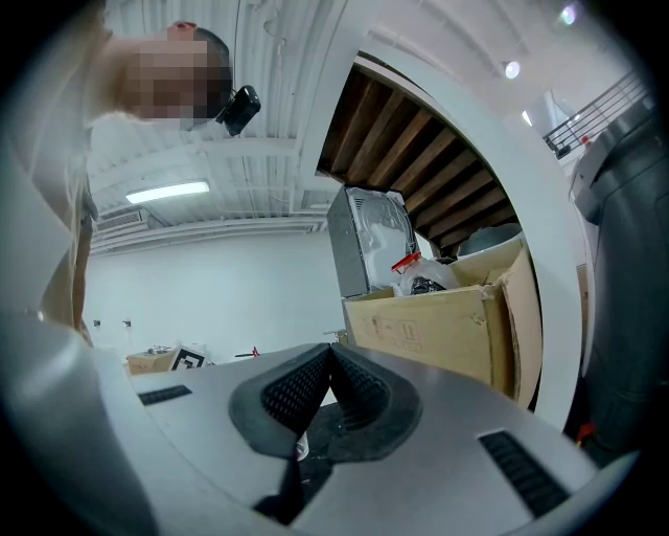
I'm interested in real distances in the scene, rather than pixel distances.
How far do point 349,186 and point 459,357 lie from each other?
120.4cm

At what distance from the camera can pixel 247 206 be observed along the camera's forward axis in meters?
2.438

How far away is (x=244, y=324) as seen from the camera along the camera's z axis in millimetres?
2339

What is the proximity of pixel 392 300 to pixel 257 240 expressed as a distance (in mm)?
2922

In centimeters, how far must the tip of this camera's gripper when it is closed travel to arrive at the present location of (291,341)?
276.0

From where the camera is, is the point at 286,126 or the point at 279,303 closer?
the point at 286,126

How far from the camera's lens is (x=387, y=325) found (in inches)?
13.56

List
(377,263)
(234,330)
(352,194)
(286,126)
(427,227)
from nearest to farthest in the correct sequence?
1. (377,263)
2. (352,194)
3. (286,126)
4. (427,227)
5. (234,330)

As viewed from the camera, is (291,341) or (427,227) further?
(291,341)

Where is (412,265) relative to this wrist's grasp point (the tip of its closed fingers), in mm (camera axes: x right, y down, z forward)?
(336, -57, 498)

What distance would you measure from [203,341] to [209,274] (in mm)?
1162

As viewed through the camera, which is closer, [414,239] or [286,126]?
[414,239]

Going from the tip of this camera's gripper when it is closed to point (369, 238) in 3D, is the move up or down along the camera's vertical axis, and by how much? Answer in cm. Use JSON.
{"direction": "up", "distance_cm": 24.6}

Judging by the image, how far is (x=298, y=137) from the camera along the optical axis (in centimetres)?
126.4

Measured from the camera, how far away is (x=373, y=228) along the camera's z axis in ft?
3.479

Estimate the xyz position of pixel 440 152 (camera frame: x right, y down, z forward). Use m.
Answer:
(0.967, -1.021, 1.055)

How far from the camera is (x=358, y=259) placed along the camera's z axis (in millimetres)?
1035

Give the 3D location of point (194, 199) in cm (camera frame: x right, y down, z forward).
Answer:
(-217.7, -106.2, 190.4)

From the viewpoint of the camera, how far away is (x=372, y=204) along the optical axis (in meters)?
1.130

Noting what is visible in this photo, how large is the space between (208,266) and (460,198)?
3.816m

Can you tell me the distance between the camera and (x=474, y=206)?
1.350 m

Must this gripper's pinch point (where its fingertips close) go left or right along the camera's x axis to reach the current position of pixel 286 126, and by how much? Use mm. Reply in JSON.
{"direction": "left", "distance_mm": 472}

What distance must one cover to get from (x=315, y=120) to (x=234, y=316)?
2882 millimetres

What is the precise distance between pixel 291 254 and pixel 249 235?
35.00 inches

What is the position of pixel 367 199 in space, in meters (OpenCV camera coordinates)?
(0.267, -0.512, 1.132)

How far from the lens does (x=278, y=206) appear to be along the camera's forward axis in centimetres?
261.4

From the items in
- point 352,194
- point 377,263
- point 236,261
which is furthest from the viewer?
point 236,261
